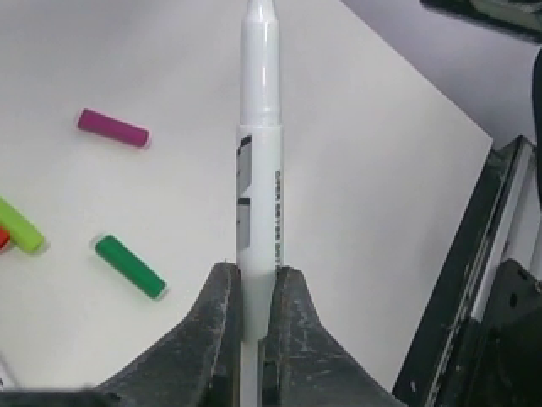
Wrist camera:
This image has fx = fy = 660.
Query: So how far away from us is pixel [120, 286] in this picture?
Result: 34.9 centimeters
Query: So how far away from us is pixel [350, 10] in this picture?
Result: 64.2 centimeters
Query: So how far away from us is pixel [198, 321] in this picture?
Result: 11.1 centimeters
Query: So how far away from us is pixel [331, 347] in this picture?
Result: 10.0 centimeters
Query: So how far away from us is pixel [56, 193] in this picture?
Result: 36.0 centimeters
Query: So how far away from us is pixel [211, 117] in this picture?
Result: 45.6 centimeters
